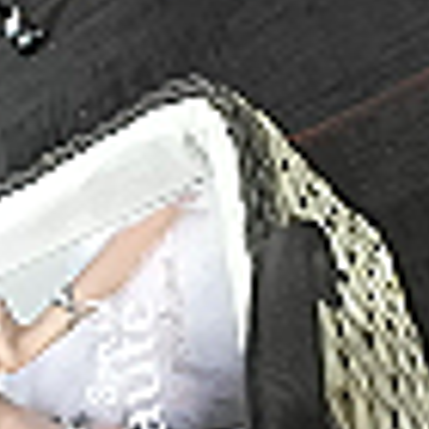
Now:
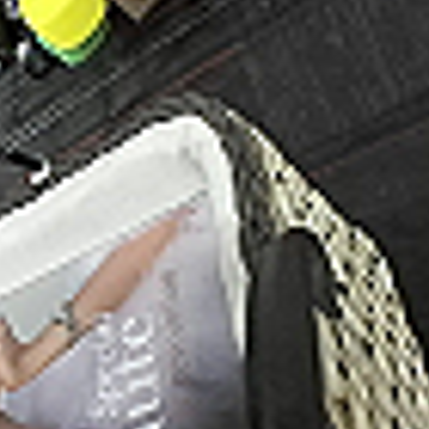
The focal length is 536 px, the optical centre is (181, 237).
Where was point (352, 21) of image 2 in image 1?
out of view
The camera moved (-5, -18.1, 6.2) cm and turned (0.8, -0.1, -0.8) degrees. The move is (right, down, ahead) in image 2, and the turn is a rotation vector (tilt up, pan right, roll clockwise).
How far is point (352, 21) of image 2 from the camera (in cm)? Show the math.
In image 1: out of view, so can't triangulate
Depth ≈ 85.2 cm
